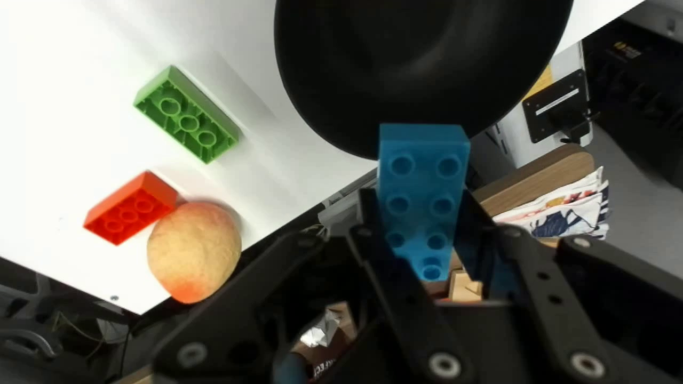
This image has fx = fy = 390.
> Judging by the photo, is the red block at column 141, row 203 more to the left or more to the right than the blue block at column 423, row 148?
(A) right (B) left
B
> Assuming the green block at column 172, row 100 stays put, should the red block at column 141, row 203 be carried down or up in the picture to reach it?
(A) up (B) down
A
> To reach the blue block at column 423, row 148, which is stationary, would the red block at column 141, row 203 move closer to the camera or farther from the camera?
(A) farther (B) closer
B
